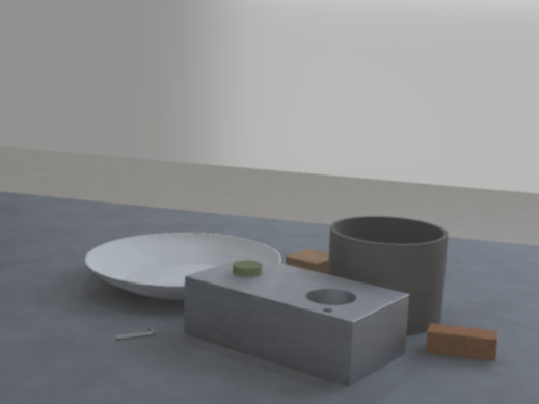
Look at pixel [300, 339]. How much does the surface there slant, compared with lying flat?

90°

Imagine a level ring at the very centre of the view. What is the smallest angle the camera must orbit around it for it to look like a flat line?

12°

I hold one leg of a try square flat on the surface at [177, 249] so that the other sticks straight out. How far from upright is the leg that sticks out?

31°

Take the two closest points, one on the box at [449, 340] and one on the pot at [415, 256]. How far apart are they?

3 cm

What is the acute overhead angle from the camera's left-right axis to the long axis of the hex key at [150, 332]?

22°

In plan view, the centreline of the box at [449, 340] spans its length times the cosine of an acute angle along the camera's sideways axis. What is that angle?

16°

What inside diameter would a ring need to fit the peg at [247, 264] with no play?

3 cm

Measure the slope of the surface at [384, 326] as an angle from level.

90°

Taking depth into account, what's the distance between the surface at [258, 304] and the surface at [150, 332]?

14 cm

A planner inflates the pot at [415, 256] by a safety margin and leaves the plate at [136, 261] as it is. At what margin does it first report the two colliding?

8 cm

